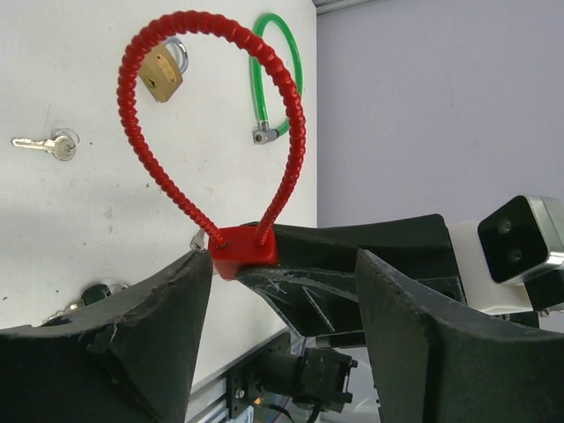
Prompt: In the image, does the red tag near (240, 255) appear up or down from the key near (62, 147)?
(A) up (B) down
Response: (B) down

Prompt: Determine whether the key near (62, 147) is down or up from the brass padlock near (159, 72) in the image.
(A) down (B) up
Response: (A) down

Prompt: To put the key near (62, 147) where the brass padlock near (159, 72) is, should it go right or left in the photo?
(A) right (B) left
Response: (A) right

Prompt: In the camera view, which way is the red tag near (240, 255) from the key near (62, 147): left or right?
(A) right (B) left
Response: (A) right

